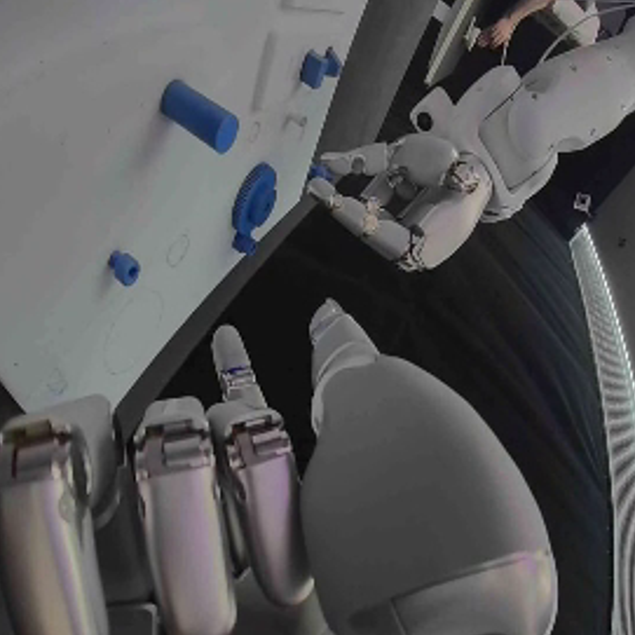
does the short peg @ column 202, row 113 exceed 6.5 centimeters in distance from the camera
Return JSON.
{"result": true}

For this photo, is the point at column 549, row 287 or the blue gear @ column 254, row 193 closer to the camera? Return JSON.
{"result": "blue gear @ column 254, row 193"}

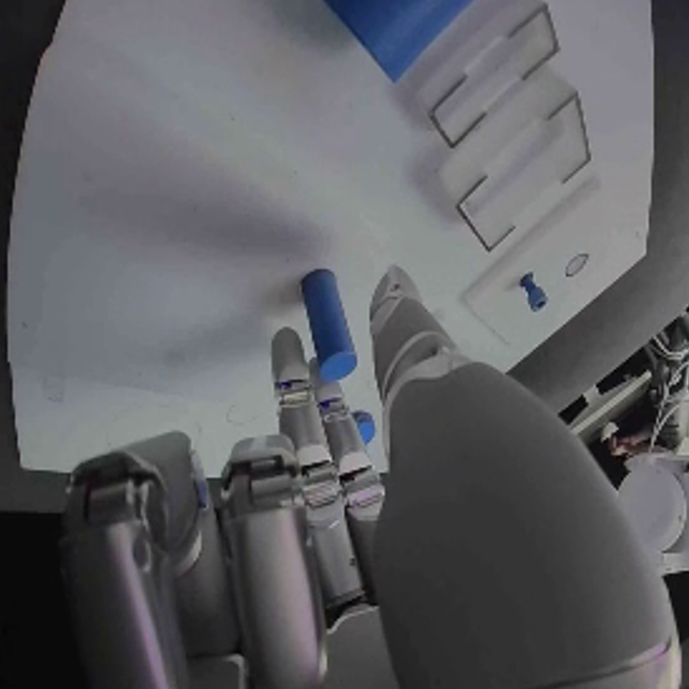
does the small blue peg @ column 328, row 320 exceed 8 centimeters in distance from the camera
Return JSON.
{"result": true}

For this photo, is the point at column 461, row 49 or the point at column 365, row 255 closer to the camera? Return JSON.
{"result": "point at column 461, row 49"}

